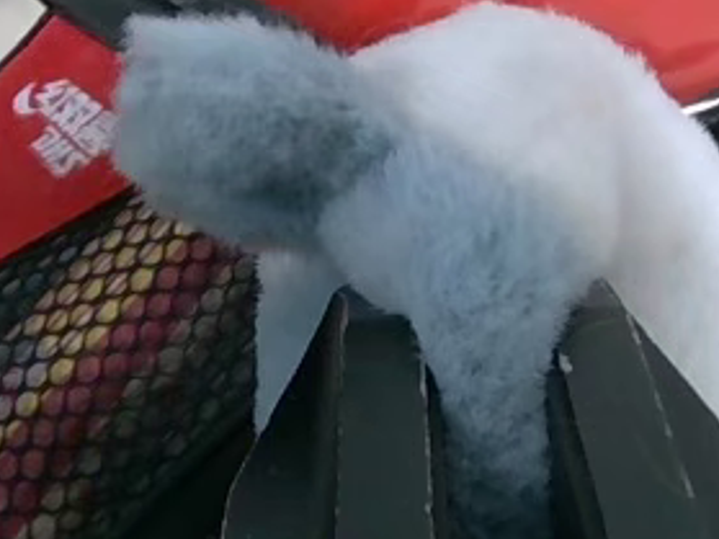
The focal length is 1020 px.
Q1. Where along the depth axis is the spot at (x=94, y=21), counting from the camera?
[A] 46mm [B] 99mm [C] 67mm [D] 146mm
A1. [D]

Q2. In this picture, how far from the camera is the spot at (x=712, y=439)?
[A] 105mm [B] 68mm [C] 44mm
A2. [B]

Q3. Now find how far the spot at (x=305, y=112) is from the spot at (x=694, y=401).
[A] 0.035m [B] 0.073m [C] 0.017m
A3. [A]

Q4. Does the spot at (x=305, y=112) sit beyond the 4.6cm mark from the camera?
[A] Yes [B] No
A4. [A]

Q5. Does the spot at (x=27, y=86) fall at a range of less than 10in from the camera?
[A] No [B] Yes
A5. [B]

